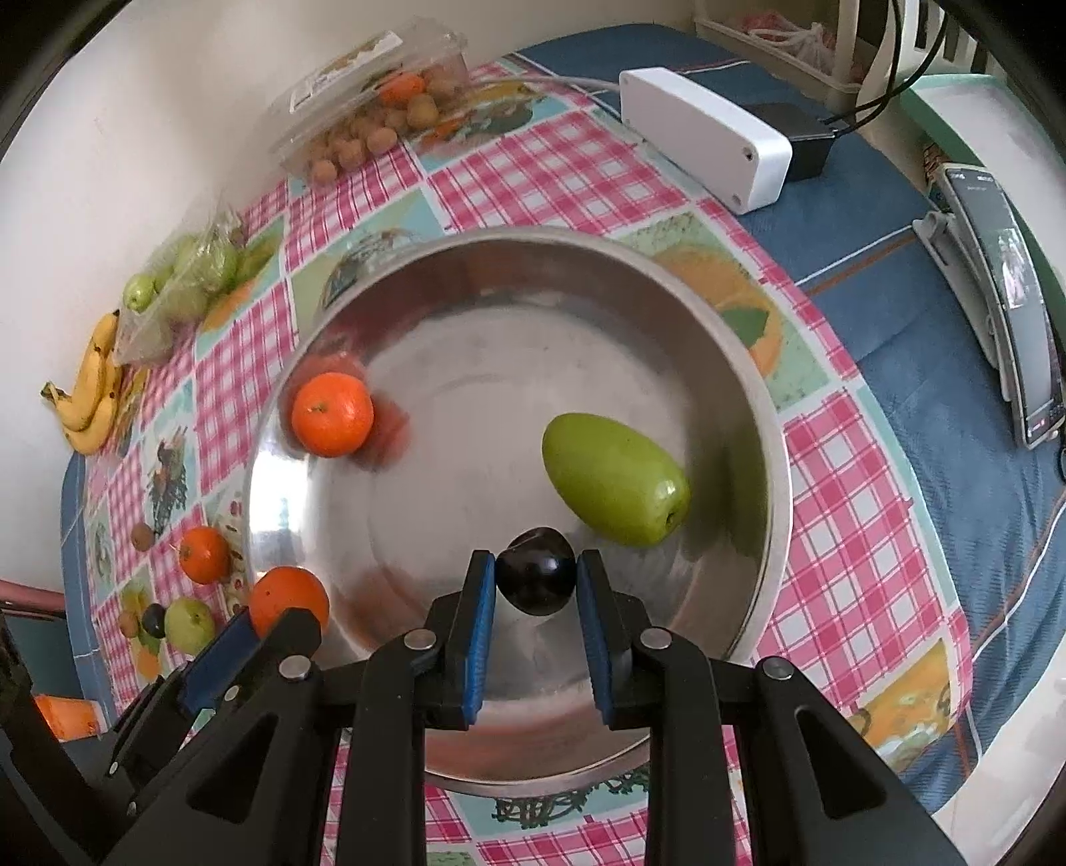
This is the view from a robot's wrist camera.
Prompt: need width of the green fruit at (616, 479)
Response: About 3.5 centimetres

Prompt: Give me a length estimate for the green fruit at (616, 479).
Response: About 5.5 centimetres

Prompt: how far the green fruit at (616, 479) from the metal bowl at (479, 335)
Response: About 10.1 centimetres

